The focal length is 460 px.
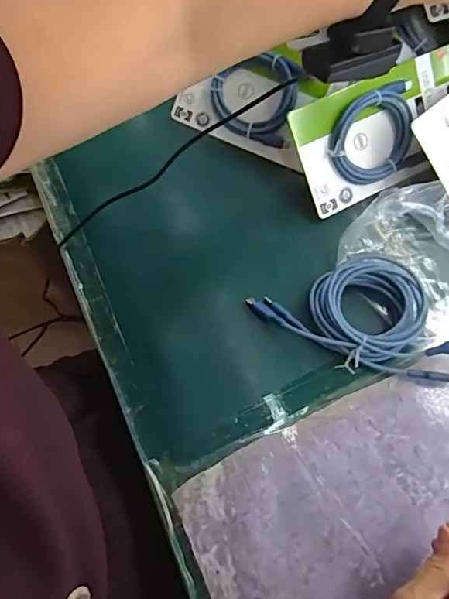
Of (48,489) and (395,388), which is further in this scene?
(395,388)

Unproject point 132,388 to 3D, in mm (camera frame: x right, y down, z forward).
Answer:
(-77, 75, 394)

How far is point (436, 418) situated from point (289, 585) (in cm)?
17.1

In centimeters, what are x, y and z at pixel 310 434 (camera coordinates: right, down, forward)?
(7.0, 10.9, 37.4)

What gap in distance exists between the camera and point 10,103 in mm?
196

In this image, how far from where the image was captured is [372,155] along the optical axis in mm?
433

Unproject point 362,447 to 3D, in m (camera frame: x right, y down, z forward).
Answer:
(0.110, 0.118, 0.367)

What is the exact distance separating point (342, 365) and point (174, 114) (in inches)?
11.61

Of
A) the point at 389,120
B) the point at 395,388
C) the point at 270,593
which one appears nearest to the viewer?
the point at 270,593

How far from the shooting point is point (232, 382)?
39.4 centimetres

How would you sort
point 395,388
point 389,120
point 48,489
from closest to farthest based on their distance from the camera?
1. point 48,489
2. point 395,388
3. point 389,120

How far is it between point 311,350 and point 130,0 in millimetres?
284

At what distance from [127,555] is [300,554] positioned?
14.0 centimetres

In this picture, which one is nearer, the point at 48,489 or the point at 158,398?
the point at 48,489

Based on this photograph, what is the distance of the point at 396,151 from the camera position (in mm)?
429

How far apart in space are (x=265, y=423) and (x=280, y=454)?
0.03m

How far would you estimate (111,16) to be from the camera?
22.1cm

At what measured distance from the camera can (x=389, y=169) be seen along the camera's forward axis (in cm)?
43.0

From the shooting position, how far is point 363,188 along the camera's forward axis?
43.3 centimetres

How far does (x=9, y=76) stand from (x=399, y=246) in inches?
13.44

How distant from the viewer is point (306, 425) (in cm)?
37.6

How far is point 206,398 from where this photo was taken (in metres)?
0.39

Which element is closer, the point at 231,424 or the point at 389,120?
the point at 231,424
